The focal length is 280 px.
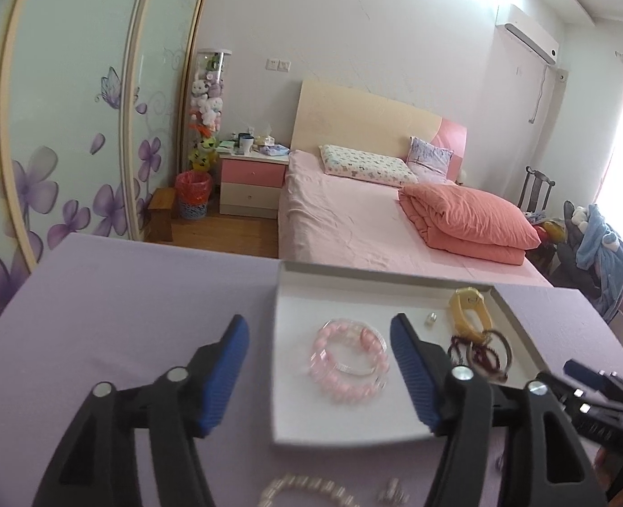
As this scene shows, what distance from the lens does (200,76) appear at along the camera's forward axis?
1481 mm

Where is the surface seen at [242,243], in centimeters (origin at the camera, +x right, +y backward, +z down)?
(-42.3, -165.8, -6.3)

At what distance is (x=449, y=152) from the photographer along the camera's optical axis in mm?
2003

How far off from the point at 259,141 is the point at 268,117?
24.0cm

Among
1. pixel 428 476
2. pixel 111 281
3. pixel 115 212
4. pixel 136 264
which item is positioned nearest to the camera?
pixel 428 476

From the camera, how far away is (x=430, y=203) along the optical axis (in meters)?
1.20

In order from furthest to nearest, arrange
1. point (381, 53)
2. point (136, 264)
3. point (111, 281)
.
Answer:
point (381, 53)
point (136, 264)
point (111, 281)

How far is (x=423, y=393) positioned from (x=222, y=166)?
2.00 metres

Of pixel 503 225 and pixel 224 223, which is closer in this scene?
pixel 503 225

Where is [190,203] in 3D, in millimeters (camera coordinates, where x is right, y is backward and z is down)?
(-799, -1679, -323)

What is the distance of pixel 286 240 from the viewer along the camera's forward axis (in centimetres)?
127.7

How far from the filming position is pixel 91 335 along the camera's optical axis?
20.2 centimetres

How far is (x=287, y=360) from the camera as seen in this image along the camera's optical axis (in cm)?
24.1

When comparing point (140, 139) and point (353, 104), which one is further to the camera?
point (353, 104)

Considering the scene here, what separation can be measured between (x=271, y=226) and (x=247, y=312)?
1632 mm

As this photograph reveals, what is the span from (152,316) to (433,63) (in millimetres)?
2451

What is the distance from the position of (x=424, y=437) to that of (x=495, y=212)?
50.48 inches

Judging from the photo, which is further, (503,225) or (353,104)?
(353,104)

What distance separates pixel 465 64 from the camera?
168.7 cm

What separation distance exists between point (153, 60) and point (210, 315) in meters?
1.57

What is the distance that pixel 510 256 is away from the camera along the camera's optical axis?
1.15 meters

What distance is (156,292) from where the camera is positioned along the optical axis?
275 millimetres

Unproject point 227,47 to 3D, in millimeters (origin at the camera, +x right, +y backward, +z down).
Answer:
(-619, -1529, -1485)
